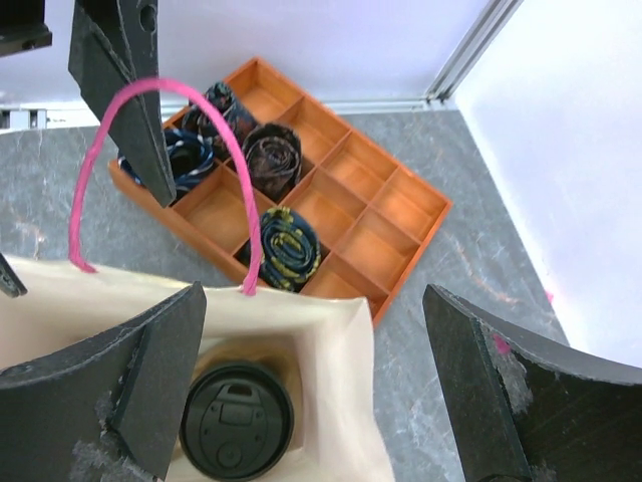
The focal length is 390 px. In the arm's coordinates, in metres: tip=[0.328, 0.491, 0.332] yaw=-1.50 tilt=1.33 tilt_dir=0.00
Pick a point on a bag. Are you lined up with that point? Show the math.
Bag: at (322, 326)
Spot straight below the gripper: (252, 366)
Gap right in the picture ~ 0.027 m
Gap up in the picture ~ 0.008 m
Picture right, in the arm's axes = (cos(yaw), sin(yaw)) = (cos(-1.50), sin(-1.50)) = (0.071, -0.997)
Picture up, in the arm's axes = (-sin(yaw), cos(yaw)) = (0.997, 0.071)
Move = gap right * picture right + gap up * picture up = 0.027 * (0.071, -0.997) + 0.008 * (0.997, 0.071) = (0.010, -0.026) m
Target = tip + move = (0.328, 0.491) + (0.010, -0.026) = (0.338, 0.465) m
Distance to move = sqrt(0.010**2 + (-0.026)**2) = 0.028 m
Lined up (within 0.02 m)? 0.028 >= 0.02, so no
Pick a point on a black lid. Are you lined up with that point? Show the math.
Black lid: at (237, 426)
Spot straight below the gripper: (252, 366)
Gap right in the picture ~ -0.006 m
Gap up in the picture ~ -0.042 m
Picture right, in the arm's axes = (cos(yaw), sin(yaw)) = (cos(-1.50), sin(-1.50)) = (0.071, -0.997)
Picture up, in the arm's axes = (-sin(yaw), cos(yaw)) = (0.997, 0.071)
Move = gap right * picture right + gap up * picture up = -0.006 * (0.071, -0.997) + (-0.042) * (0.997, 0.071) = (-0.042, 0.003) m
Target = tip + move = (0.328, 0.491) + (-0.042, 0.003) = (0.286, 0.494) m
Distance to move = sqrt((-0.042)**2 + 0.003**2) = 0.042 m
Lined up (within 0.02 m)? 0.042 >= 0.02, so no
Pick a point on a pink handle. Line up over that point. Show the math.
Pink handle: at (147, 84)
Spot straight below the gripper: (252, 366)
Gap right in the picture ~ -0.073 m
Gap up in the picture ~ 0.078 m
Picture right, in the arm's axes = (cos(yaw), sin(yaw)) = (cos(-1.50), sin(-1.50)) = (0.071, -0.997)
Picture up, in the arm's axes = (-sin(yaw), cos(yaw)) = (0.997, 0.071)
Move = gap right * picture right + gap up * picture up = -0.073 * (0.071, -0.997) + 0.078 * (0.997, 0.071) = (0.073, 0.078) m
Target = tip + move = (0.328, 0.491) + (0.073, 0.078) = (0.401, 0.569) m
Distance to move = sqrt(0.073**2 + 0.078**2) = 0.107 m
Already lined up (within 0.02 m)? 0.107 >= 0.02, so no
